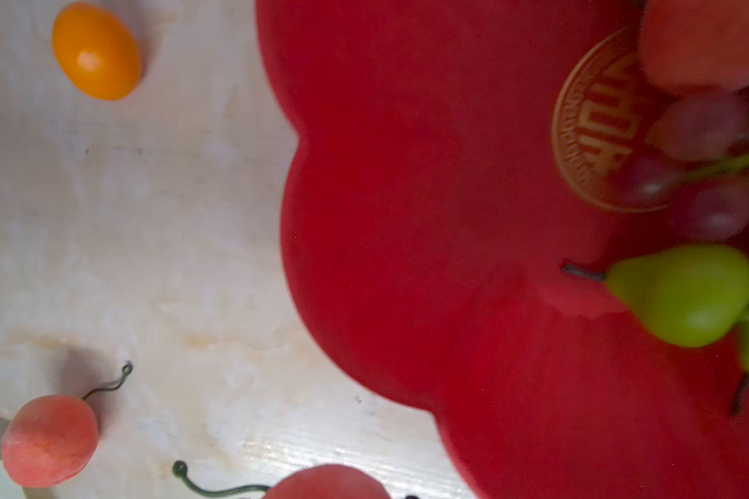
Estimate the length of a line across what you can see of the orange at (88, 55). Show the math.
Real size ≈ 3.1 cm
Edges: (64, 72), (128, 29)
Apparent size = sqrt((128 - 64)^2 + (72 - 29)^2) = 77 px
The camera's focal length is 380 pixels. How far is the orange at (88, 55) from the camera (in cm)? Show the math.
Distance from the camera = focal length * real size / apparent size = 380 * 3.1 / 77 = 15.3 cm
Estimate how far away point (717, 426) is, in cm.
11.9
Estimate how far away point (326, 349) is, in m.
0.119
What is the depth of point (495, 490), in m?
0.116
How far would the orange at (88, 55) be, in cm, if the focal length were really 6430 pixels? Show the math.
Distance from the camera = focal length * real size / apparent size = 6430 * 3.1 / 77 = 258.9 cm
